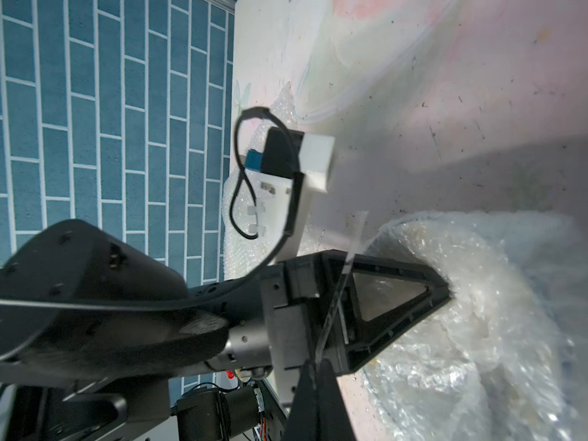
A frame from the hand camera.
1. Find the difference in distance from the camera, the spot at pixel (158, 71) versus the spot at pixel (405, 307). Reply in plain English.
Subtracting the depth of the spot at pixel (405, 307) from that of the spot at pixel (158, 71) gives 42.4 centimeters.
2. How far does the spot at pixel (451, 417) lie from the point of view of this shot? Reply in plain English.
The camera sees the spot at pixel (451, 417) at a depth of 12.2 centimeters.
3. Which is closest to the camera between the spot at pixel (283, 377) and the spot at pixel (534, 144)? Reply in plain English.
Weighing the spot at pixel (283, 377) against the spot at pixel (534, 144) for camera distance, the nearer is the spot at pixel (283, 377).
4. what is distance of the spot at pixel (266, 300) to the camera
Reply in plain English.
The z-distance from the camera to the spot at pixel (266, 300) is 12.3 centimeters.
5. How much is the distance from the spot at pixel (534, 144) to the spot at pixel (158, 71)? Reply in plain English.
The real-world distance between the spot at pixel (534, 144) and the spot at pixel (158, 71) is approximately 65.5 centimeters.
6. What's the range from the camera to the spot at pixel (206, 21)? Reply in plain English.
In this image, the depth of the spot at pixel (206, 21) is roughly 59.5 centimeters.
